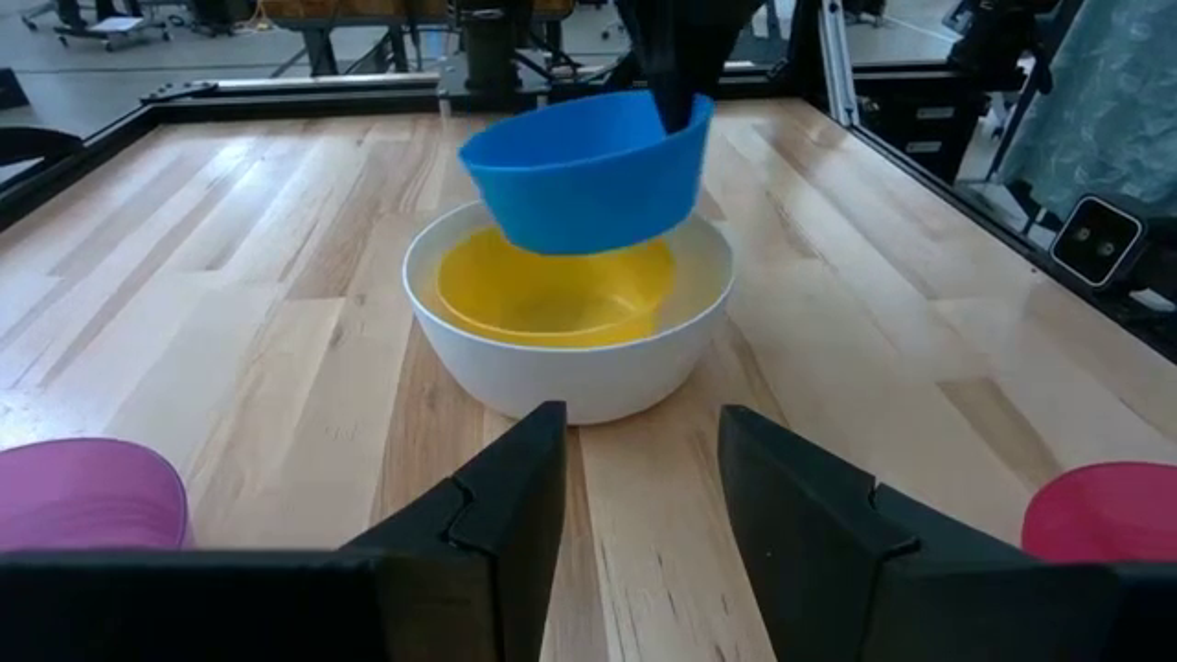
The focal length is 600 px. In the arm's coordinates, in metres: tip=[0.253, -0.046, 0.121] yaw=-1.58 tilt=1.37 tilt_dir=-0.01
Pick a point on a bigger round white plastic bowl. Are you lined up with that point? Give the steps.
Bigger round white plastic bowl: pixel (572, 357)
Going straight down, the gripper lands: below the picture
Offset right in the picture ≈ -0.018 m
Offset up in the picture ≈ 0.119 m
Picture right, in the arm's axes = (cos(yaw), sin(yaw)) = (cos(-1.58), sin(-1.58)) = (-0.009, -1.000)
Picture up, in the arm's axes = (-sin(yaw), cos(yaw)) = (1.000, -0.009)
Move = offset right × picture right + offset up × picture up = -0.018 × (-0.009, -1.000) + 0.119 × (1.000, -0.009) = (0.119, 0.017) m
Goal = tip + move = (0.253, -0.046) + (0.119, 0.017) = (0.372, -0.029) m
Distance to move = √(0.119² + 0.017²) = 0.120 m
Lined up (within 0.02 m)? 0.120 ≥ 0.02, so no
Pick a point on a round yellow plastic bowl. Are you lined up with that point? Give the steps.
Round yellow plastic bowl: pixel (559, 293)
Going straight down, the gripper lands: below the picture
Offset right in the picture ≈ -0.029 m
Offset up in the picture ≈ 0.238 m
Picture right, in the arm's axes = (cos(yaw), sin(yaw)) = (cos(-1.58), sin(-1.58)) = (-0.009, -1.000)
Picture up, in the arm's axes = (-sin(yaw), cos(yaw)) = (1.000, -0.009)
Move = offset right × picture right + offset up × picture up = -0.029 × (-0.009, -1.000) + 0.238 × (1.000, -0.009) = (0.238, 0.027) m
Goal = tip + move = (0.253, -0.046) + (0.238, 0.027) = (0.491, -0.019) m
Distance to move = √(0.238² + 0.027²) = 0.240 m
Lined up (within 0.02 m)? 0.240 ≥ 0.02, so no
